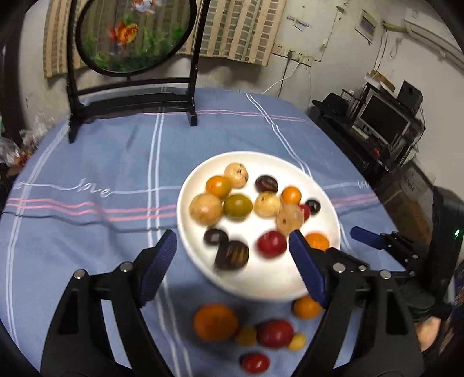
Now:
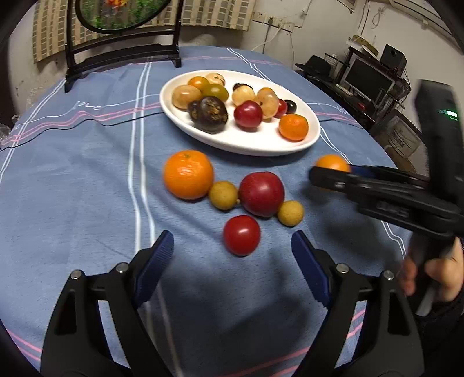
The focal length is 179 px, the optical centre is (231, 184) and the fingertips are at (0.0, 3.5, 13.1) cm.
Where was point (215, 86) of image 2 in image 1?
[238, 198]
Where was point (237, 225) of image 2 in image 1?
[253, 360]
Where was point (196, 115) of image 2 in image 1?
[217, 250]
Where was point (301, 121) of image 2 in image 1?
[323, 244]
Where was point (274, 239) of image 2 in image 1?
[282, 365]
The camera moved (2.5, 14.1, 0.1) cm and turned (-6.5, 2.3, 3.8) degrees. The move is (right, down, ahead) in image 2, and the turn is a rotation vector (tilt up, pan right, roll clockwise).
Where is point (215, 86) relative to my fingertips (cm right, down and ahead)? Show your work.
Same point in image 1: (238, 198)
Lens distortion: too large to triangulate
Estimated depth ≈ 24.3 cm
Right of the camera ≈ -2.5 cm
Down from the camera ≈ -14.9 cm
From the fingertips = (right, down, depth) - fingertips = (-2.5, -14.9, 24.3) - (0.0, 3.5, 13.1) = (-2.5, -18.4, 11.2) cm
Is that point where the fingertips would close? no
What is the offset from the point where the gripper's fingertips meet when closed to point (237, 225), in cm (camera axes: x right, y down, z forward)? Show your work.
Same point in image 1: (253, 360)
Lens distortion: too large to triangulate
Estimated depth ≈ 13.2 cm
Right of the camera = (x - centre x) · depth / focal length = (237 - 231) · 13.2 / 179 = 0.4 cm
Down from the camera = (y - centre y) · depth / focal length = (225 - 184) · 13.2 / 179 = 3.0 cm
From the fingertips = (right, down, depth) - fingertips = (0.4, 3.0, 13.2) - (0.0, 3.5, 13.1) = (0.4, -0.5, 0.1) cm
Is that point where the fingertips would close? yes
